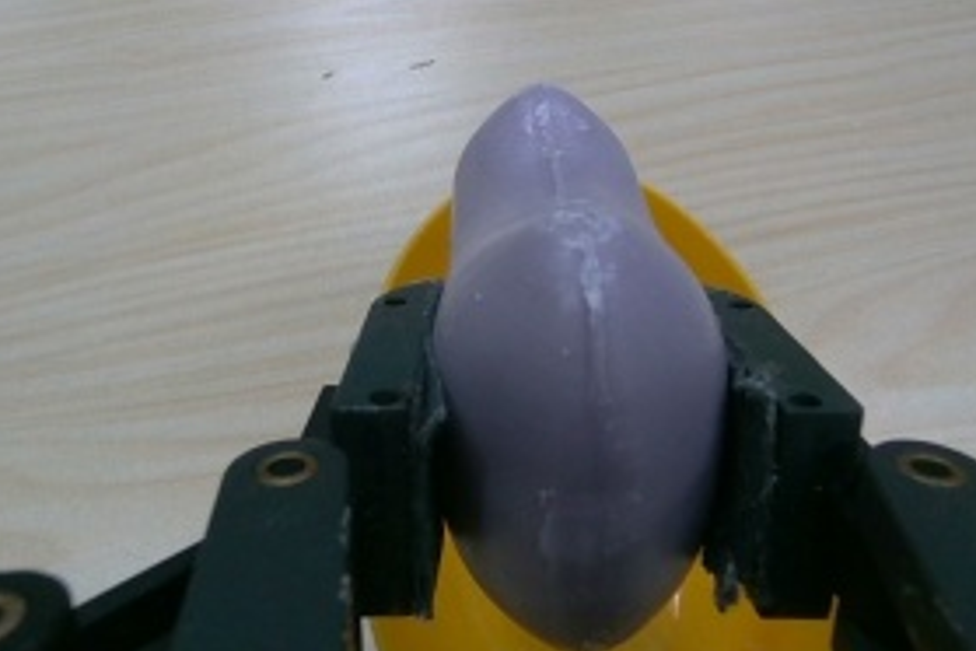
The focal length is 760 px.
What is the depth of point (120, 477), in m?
0.177
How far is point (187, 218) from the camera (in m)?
0.225
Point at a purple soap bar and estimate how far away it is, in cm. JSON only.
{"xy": [578, 351], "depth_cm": 7.1}
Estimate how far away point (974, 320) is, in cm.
21.0
